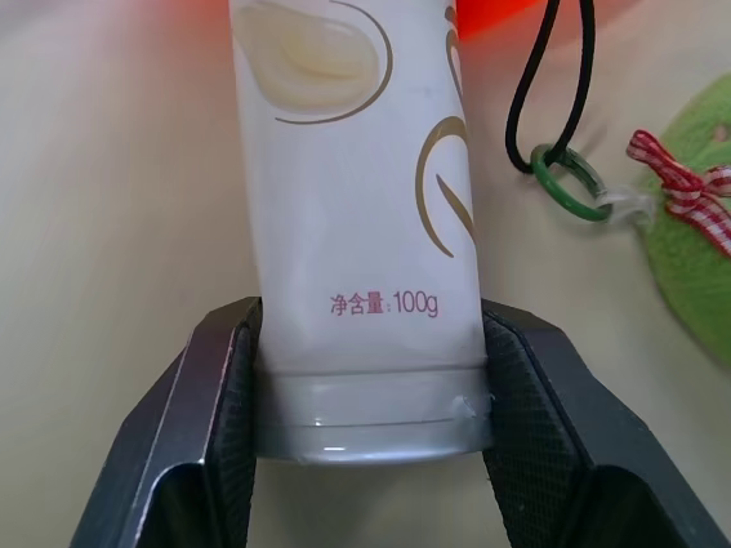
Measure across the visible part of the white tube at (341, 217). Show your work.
Physical size ≈ 3.8 cm
Edge pixels: (252, 223), (469, 210)
Size in pixels = sqrt((469 - 252)^2 + (223 - 210)^2) = 217 px
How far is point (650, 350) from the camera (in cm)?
11.2
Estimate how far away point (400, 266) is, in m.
0.080
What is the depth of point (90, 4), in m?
0.143
